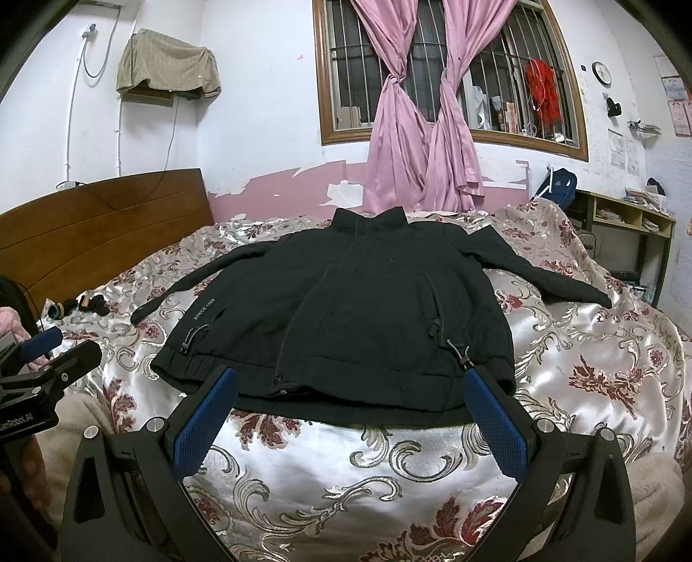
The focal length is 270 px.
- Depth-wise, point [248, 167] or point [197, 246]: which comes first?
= point [197, 246]
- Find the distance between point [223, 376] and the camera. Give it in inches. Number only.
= 3.7
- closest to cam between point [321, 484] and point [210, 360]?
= point [321, 484]
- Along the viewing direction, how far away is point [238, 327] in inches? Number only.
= 14.1
